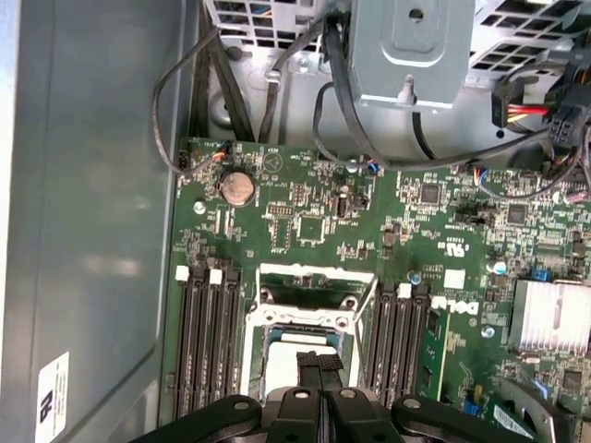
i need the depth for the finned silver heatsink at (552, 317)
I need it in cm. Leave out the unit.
22.6
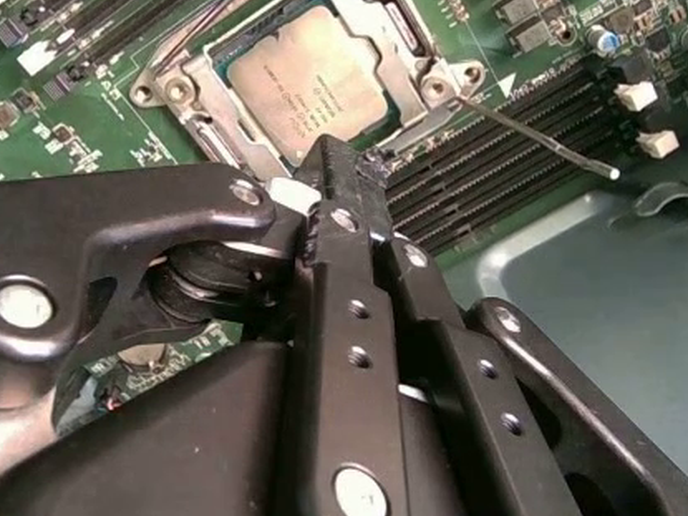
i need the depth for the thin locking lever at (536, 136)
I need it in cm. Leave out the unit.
19.0
